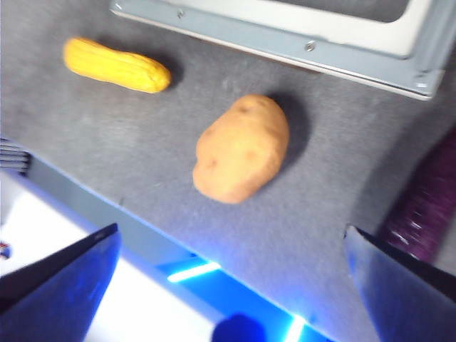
Could you tell me whether the yellow corn cob would fit into a gap 0.7 in wide? Return a boolean.
false
Camera distance of the yellow corn cob, in inches?
approx. 12.4 in
depth from camera for the purple oblong sweet potato
(Unit: inches)
approx. 7.9 in
